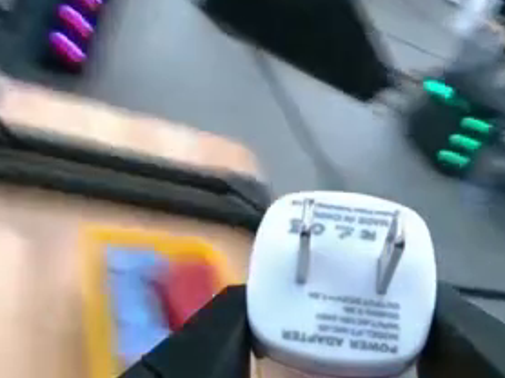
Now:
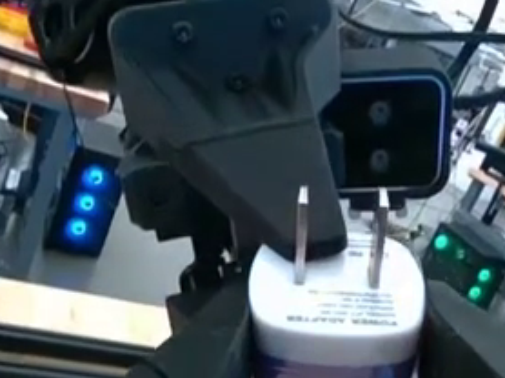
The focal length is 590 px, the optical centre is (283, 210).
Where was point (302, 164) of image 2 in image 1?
moved
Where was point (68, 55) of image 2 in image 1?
moved
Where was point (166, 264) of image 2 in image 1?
[161, 96]
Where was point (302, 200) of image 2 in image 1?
moved
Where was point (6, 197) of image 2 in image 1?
out of view
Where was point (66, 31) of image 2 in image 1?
out of view
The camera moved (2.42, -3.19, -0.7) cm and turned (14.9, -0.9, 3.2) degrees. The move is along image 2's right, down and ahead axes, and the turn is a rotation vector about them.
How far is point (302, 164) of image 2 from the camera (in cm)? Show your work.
Match in image 1: it moved, so can't triangulate
Depth by eye ~ 12.0 cm
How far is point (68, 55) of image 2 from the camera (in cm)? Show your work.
Match in image 1: it moved, so can't triangulate
Depth by eye ~ 27.4 cm
